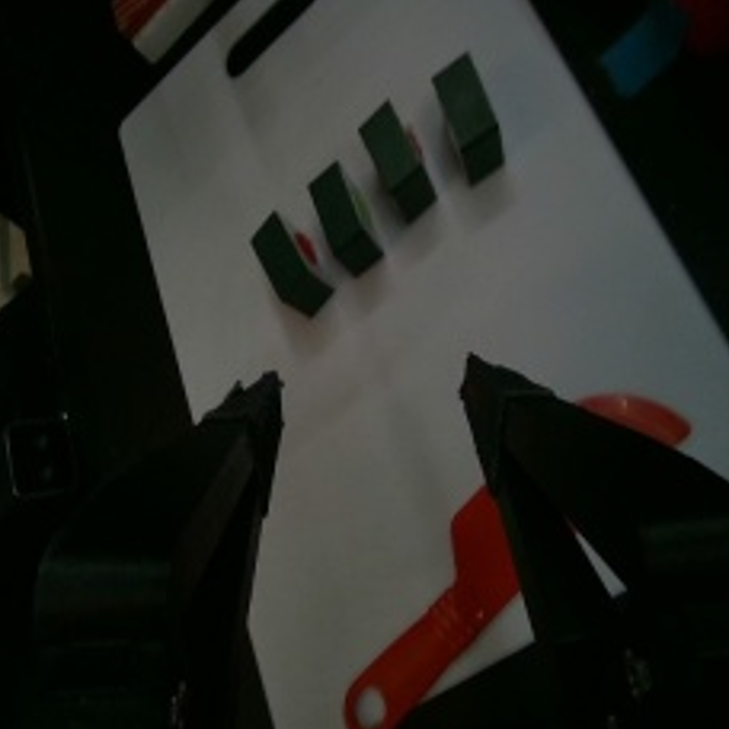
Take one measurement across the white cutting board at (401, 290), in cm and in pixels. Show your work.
Actual size ≈ 27.7 cm
Edges: (192, 410), (622, 164)
Size in pixels = √((622 − 192)² + (410 − 164)²) = 495 px
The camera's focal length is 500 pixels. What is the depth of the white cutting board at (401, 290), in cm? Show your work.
Depth = focal length × actual size / size in pixels = 500 × 27.7 / 495 = 28.0 cm
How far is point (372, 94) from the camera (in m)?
0.318
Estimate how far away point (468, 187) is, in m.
0.284
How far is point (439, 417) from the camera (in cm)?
27.1
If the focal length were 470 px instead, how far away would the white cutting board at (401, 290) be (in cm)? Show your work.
Depth = focal length × actual size / size in pixels = 470 × 27.7 / 495 = 26.3 cm
